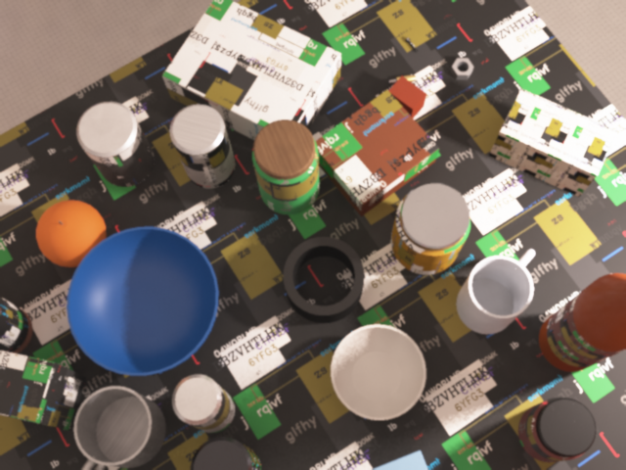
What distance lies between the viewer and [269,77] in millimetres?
1063

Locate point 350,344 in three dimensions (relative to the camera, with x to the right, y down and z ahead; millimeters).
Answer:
(46, 133, 997)

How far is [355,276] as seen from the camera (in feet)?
3.270

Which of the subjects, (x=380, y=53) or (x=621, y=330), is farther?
(x=380, y=53)

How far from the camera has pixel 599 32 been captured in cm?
216.6

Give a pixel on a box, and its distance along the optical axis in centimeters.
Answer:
(251, 70), 106.6 centimeters

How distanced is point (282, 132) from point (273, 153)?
0.028 m

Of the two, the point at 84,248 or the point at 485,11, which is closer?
the point at 84,248

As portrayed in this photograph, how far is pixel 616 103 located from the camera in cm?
210.4

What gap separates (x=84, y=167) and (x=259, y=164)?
0.286 meters

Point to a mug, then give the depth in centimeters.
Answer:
(495, 293), 103.2 centimeters

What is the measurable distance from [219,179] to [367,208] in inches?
7.67

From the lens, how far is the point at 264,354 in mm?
1018

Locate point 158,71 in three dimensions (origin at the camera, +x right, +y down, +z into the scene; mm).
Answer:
(-214, -227, 1140)

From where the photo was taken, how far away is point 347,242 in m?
1.060

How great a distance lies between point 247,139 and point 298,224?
0.459 ft

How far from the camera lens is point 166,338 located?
102.2cm

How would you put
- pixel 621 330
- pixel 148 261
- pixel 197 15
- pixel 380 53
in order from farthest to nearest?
pixel 197 15
pixel 380 53
pixel 148 261
pixel 621 330

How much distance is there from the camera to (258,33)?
1.082 meters
